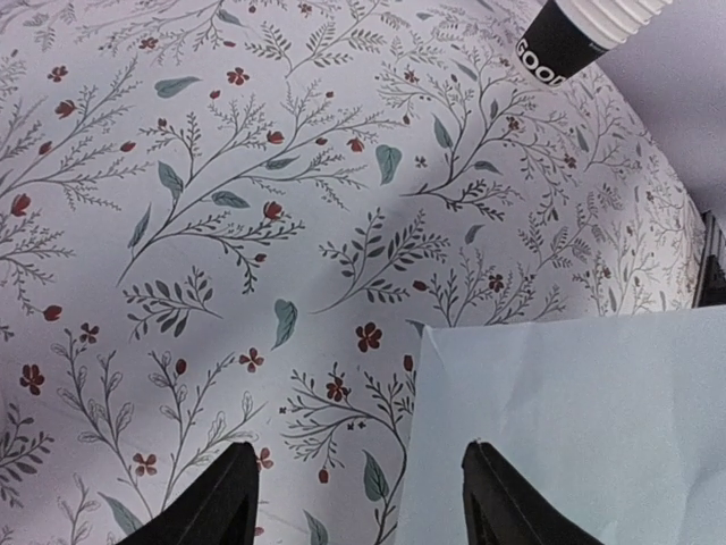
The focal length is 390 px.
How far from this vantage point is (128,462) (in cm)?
16.0

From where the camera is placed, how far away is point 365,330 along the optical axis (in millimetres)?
223

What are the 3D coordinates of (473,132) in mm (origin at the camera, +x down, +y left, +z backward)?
(-113, -95, -301)

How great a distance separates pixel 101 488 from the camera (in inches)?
5.91

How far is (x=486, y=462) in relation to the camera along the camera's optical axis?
0.082 metres

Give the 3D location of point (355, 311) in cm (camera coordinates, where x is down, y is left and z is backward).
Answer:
(2.6, 0.2, -22.4)

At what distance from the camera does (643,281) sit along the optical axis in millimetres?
333

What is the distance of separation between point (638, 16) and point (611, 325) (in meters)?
0.308

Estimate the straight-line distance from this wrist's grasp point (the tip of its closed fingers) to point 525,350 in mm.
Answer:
82

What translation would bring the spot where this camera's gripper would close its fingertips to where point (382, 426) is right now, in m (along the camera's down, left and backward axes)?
(0.040, -0.013, -0.116)

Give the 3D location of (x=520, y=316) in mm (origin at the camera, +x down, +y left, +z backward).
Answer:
(36, -117, -263)

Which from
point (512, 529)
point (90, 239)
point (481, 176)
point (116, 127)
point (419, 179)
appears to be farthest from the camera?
point (481, 176)

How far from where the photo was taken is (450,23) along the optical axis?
0.346m

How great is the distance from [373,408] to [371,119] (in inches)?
7.75

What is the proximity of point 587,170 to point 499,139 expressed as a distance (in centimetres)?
12.0

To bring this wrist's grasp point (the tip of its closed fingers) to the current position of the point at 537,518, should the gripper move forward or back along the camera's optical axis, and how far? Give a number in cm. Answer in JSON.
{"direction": "back", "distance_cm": 3.7}

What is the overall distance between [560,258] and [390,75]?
0.678 ft

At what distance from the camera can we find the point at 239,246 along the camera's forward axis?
0.213 m

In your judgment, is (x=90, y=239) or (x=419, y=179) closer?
(x=90, y=239)

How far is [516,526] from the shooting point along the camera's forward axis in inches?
2.39

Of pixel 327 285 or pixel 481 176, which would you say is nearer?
pixel 327 285

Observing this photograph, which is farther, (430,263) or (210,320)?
(430,263)

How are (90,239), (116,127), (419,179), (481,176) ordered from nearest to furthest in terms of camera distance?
(90,239) < (116,127) < (419,179) < (481,176)

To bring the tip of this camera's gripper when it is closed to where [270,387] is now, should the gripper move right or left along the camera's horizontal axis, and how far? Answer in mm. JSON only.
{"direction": "left", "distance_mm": 48}

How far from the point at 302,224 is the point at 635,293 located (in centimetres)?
33.1

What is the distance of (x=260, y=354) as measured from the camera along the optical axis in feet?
0.657

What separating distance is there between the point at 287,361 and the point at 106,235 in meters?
0.127
